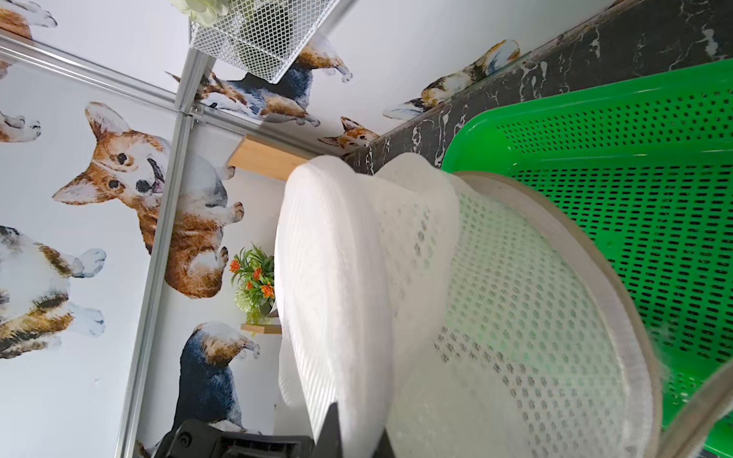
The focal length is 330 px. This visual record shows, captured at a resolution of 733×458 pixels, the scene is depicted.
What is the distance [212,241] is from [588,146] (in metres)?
0.73

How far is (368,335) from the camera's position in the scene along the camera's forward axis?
77 mm

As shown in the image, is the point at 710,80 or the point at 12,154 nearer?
the point at 710,80

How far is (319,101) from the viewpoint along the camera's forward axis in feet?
2.34

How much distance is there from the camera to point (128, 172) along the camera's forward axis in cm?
66.5

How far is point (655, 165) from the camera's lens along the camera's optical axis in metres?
0.36

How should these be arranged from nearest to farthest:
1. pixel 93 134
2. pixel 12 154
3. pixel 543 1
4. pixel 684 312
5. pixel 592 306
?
pixel 592 306 < pixel 684 312 < pixel 543 1 < pixel 12 154 < pixel 93 134

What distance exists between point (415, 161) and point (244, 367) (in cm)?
76.8

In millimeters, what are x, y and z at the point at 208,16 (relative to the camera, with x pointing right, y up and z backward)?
(-149, 186, -301)

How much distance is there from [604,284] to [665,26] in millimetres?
425

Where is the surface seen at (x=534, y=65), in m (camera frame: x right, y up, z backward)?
(0.255, 0.233, -0.509)

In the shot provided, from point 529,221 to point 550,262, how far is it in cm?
2.1

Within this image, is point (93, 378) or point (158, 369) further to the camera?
point (158, 369)

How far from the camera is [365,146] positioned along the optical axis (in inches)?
33.68

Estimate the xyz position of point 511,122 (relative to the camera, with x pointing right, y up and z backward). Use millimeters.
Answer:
(184, 126, -423)

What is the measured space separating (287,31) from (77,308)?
2.021 feet

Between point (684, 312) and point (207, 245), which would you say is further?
point (207, 245)

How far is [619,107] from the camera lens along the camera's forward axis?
1.095 ft

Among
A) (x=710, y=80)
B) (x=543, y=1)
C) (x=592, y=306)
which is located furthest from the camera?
(x=543, y=1)

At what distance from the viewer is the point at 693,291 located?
1.058ft

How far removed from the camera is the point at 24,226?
0.56 meters

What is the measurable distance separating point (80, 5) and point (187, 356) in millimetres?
621

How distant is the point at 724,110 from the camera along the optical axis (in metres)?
0.29
